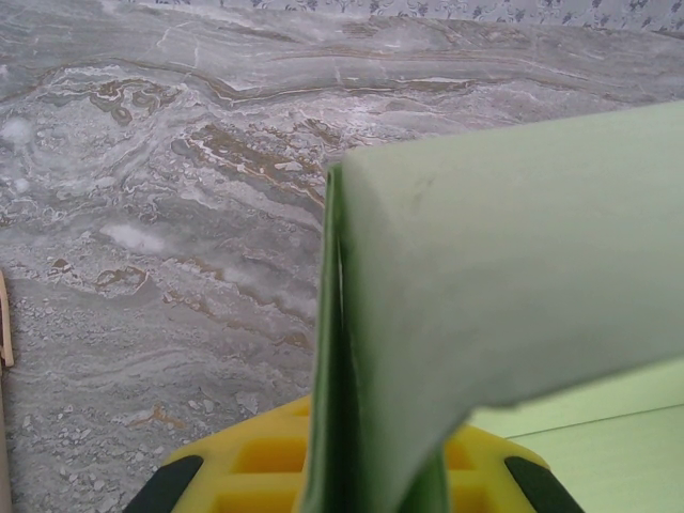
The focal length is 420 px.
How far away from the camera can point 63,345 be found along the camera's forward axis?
0.574 ft

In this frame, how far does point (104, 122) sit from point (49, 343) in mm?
148

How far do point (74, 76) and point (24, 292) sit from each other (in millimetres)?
170

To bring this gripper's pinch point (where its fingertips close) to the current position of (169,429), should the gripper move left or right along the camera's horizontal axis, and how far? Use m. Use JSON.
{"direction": "left", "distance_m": 0.071}

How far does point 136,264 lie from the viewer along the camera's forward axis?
0.203 meters

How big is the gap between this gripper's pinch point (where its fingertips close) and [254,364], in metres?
0.099

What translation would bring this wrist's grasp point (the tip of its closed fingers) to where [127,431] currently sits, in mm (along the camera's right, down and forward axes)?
(-86, 32, 67)

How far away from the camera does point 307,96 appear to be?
30.4 cm

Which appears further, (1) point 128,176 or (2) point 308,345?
(1) point 128,176

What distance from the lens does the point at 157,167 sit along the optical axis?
0.242 metres

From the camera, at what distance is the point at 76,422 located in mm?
159

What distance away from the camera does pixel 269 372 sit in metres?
0.181

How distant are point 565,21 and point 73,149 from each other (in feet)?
1.706

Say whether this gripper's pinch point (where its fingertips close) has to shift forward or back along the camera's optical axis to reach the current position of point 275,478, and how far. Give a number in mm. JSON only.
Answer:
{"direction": "back", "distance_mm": 35}

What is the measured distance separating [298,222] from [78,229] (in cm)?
11.1

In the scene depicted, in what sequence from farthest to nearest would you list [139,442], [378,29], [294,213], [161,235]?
[378,29] → [294,213] → [161,235] → [139,442]

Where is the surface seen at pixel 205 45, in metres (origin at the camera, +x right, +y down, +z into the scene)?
(-0.110, -0.165, 0.325)

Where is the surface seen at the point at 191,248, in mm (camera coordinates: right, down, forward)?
(-79, -4, 212)

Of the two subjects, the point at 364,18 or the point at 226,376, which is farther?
the point at 364,18

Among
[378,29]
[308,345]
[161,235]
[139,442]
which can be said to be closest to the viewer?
[139,442]

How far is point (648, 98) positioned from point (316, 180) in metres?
0.334

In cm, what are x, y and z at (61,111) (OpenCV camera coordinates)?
(-17.7, -9.0, 25.7)

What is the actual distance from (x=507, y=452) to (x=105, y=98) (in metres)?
0.306

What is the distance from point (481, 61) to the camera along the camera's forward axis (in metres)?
0.375

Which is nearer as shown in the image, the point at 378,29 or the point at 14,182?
the point at 14,182

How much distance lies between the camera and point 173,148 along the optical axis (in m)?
0.253

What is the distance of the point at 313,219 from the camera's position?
23.5 cm
